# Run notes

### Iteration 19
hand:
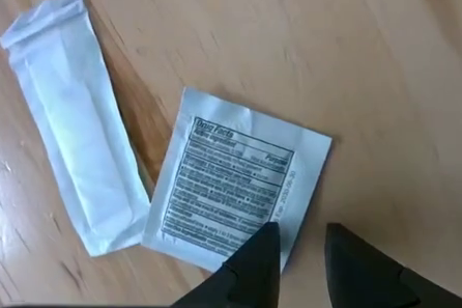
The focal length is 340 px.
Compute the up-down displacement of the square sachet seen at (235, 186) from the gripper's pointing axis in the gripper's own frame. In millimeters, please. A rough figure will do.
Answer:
up by 17

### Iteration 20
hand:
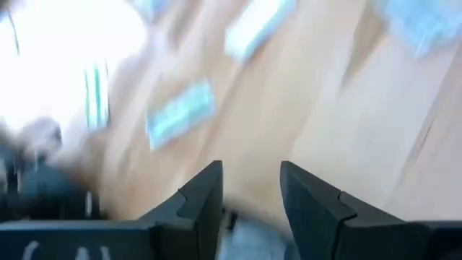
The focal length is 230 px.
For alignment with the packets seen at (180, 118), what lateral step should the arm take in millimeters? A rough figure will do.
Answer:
left by 70

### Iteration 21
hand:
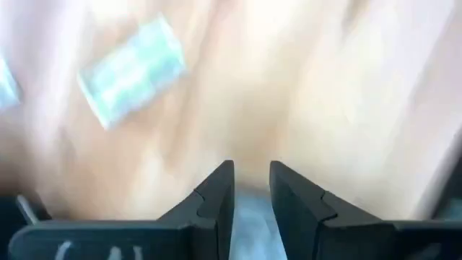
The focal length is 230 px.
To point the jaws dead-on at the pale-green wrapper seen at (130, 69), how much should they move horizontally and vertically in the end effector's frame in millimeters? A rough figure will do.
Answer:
left by 96 and up by 39
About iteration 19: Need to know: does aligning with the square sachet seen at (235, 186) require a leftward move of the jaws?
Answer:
Yes.
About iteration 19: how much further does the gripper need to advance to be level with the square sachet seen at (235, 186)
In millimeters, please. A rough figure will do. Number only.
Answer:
7
